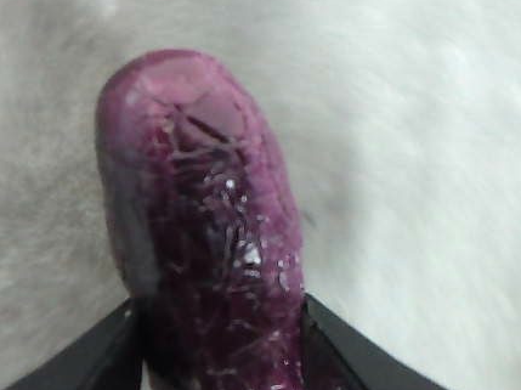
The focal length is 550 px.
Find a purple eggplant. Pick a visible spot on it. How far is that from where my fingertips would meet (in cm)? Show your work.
Where the fingertips would meet: at (221, 312), depth: about 13.3 cm
Purple eggplant: at (203, 215), depth: about 11.2 cm
Ahead = object depth - fingertip depth = 11.2 - 13.3 = -2.1 cm
Right of the fingertips: about -0.4 cm
Down from the fingertips: about -2.4 cm
Distance = sqrt(ahead^2 + right^2 + down^2) = sqrt((-2.1)^2 + (-0.4)^2 + (-2.4)^2) = 3.2 cm
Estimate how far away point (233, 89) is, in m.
0.12
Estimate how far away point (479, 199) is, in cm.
20.0
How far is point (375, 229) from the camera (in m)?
0.19
